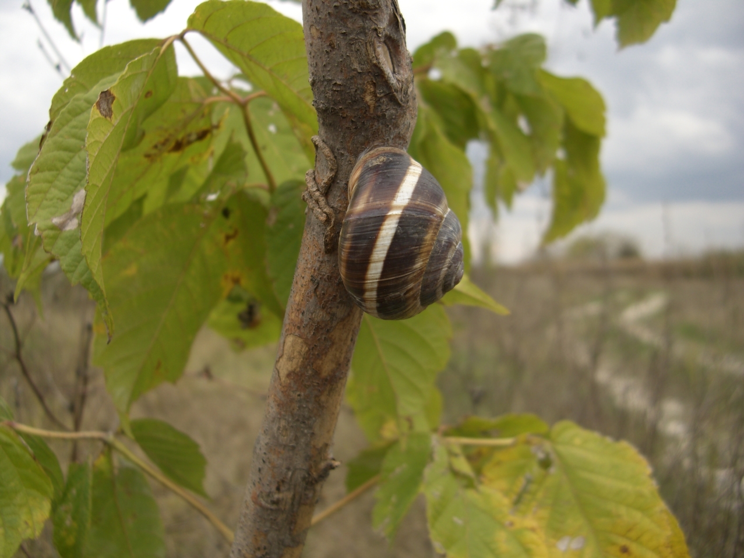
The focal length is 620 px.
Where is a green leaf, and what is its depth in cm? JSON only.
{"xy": [120, 137], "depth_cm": 12.3}
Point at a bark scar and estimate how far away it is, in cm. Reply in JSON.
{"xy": [320, 192], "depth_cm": 11.6}
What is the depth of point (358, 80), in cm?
10.8
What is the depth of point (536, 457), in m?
0.18
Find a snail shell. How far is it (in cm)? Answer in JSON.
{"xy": [398, 236], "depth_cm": 11.6}
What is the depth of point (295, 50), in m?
0.14
